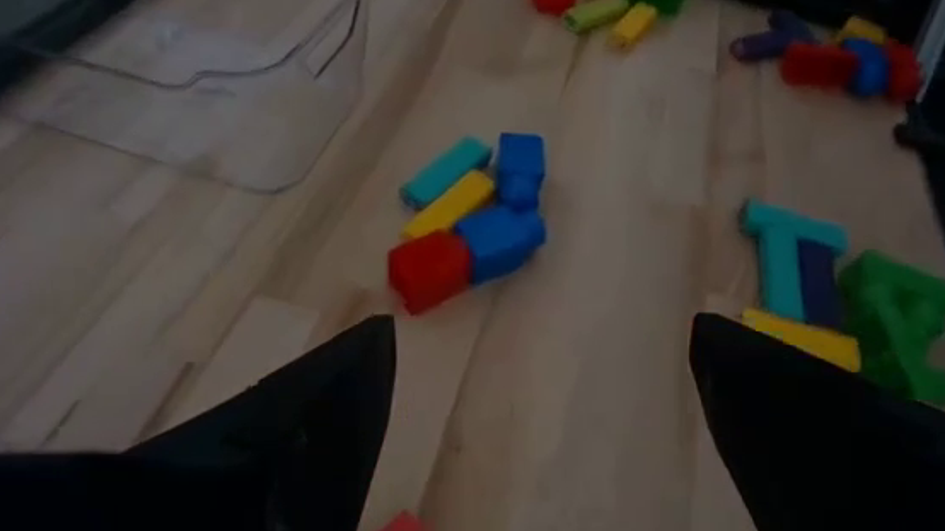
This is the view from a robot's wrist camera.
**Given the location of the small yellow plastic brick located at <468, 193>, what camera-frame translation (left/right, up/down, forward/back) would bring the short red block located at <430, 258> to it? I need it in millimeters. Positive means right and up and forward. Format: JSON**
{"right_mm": 19, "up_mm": 44, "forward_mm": 56}

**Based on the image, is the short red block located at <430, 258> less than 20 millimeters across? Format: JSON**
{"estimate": false}

